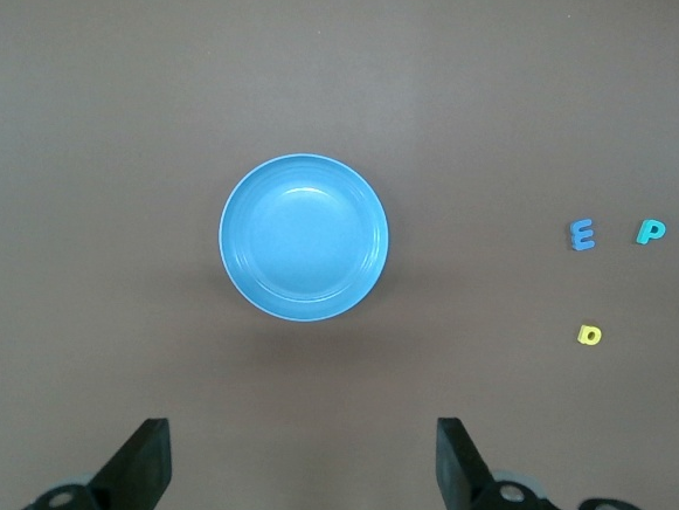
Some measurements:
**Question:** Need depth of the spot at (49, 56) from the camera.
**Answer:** 20.1 inches.

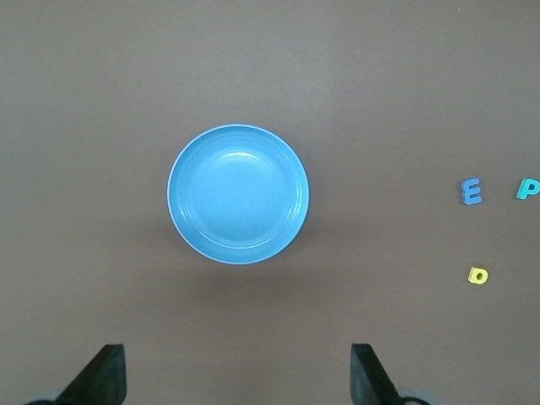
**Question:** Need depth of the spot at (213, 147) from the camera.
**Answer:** 21.1 inches.

